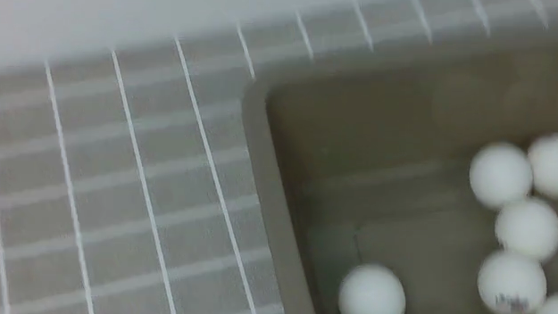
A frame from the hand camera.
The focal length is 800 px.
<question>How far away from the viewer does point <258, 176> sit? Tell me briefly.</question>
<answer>Depth: 18.1 in.</answer>
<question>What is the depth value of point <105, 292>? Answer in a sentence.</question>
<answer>It's about 20.1 in away.</answer>
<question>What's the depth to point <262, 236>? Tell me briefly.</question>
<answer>Looks like 21.3 in.</answer>
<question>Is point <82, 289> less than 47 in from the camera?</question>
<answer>yep</answer>
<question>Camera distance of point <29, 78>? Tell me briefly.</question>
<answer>Maybe 24.1 in.</answer>
